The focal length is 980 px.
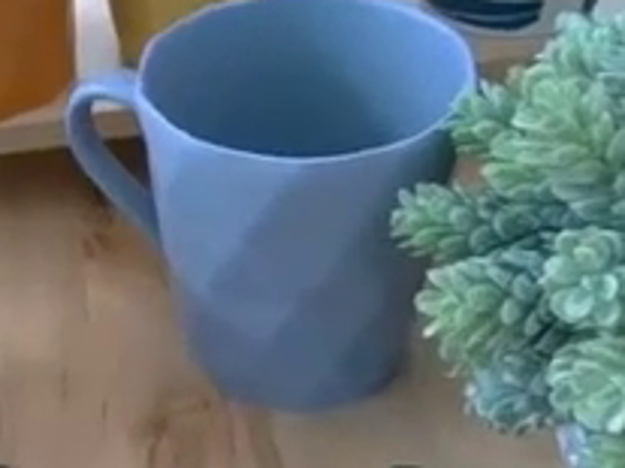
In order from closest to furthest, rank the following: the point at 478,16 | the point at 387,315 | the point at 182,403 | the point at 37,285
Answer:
the point at 387,315, the point at 182,403, the point at 37,285, the point at 478,16

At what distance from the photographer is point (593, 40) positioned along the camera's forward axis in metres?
0.23

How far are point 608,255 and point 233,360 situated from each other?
12.8 cm

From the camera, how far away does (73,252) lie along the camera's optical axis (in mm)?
361

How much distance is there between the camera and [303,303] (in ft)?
0.88

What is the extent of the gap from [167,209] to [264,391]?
67mm

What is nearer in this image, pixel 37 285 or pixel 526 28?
pixel 37 285

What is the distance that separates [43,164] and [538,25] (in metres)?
0.20

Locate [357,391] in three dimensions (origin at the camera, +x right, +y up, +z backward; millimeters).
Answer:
(13, -48, -303)

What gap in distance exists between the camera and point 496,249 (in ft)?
0.77

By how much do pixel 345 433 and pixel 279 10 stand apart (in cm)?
12.7

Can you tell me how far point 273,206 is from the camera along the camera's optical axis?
0.24 m

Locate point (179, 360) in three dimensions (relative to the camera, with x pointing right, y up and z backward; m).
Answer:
(-0.044, -0.042, -0.319)

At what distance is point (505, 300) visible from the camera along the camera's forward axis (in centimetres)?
21.9

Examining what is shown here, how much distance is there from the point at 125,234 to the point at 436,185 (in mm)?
153

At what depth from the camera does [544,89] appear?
0.664ft

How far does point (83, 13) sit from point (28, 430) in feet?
0.64

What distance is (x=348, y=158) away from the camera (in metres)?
0.24

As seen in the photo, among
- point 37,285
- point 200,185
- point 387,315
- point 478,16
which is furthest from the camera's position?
point 478,16

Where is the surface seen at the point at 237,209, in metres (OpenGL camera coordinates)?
(-0.020, 0.006, -0.249)

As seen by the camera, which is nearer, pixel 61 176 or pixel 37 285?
pixel 37 285

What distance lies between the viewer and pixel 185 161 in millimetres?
249

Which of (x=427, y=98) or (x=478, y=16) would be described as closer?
(x=427, y=98)
